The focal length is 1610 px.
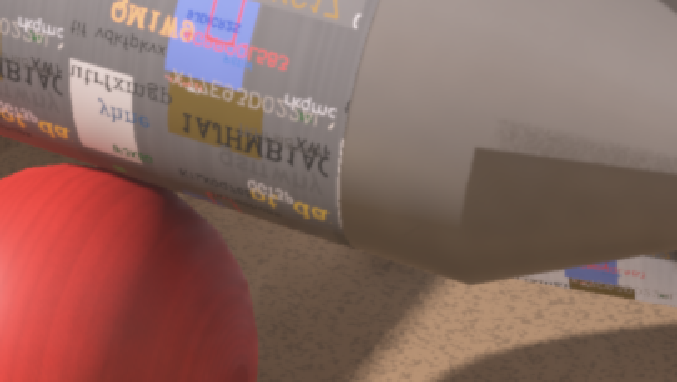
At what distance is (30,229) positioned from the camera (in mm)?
279

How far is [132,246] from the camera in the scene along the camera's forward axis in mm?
280

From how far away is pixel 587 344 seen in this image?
417 mm

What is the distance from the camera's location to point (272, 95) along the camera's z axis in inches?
10.26

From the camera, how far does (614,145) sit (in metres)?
0.254

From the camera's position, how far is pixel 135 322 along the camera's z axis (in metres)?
0.274

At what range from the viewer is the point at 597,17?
0.254 metres

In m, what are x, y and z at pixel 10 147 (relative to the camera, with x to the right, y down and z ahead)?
(-0.112, -0.015, 0.548)

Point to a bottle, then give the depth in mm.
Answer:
(280, 24), 258 mm

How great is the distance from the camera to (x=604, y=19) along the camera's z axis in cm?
25.4
